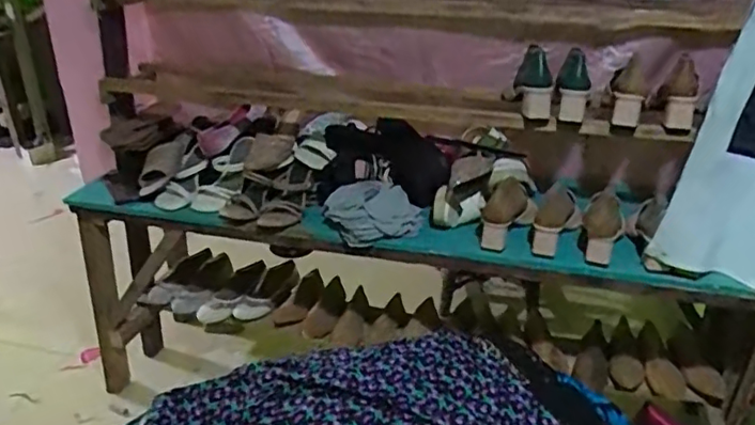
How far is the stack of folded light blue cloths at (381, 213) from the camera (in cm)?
132.9
